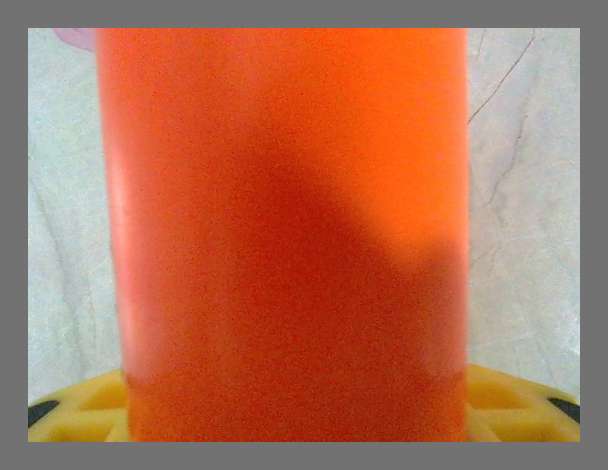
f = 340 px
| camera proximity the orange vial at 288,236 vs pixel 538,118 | the orange vial at 288,236 |
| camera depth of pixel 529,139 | 3.7 inches |
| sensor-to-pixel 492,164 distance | 3.8 inches |
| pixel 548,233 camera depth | 3.8 inches |
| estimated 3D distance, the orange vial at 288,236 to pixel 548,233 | 3.5 inches |
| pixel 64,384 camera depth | 7.2 inches |
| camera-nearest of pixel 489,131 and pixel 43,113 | pixel 489,131 |
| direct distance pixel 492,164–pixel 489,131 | 0.4 inches |
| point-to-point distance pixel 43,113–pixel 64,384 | 5.5 inches |
